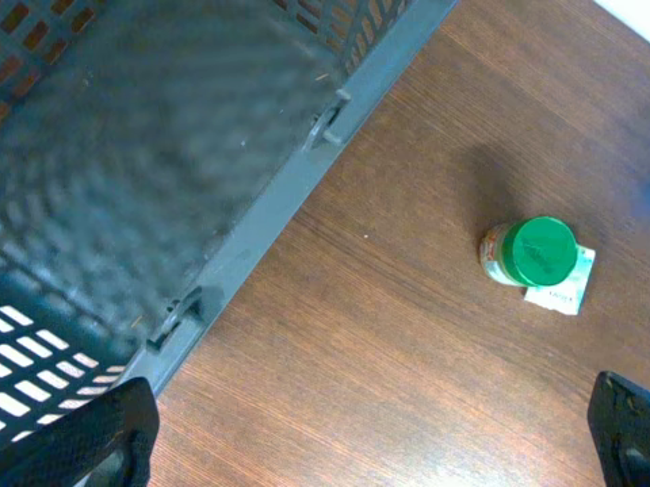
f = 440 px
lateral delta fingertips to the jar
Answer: right by 14.2cm
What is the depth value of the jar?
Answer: 40.6cm
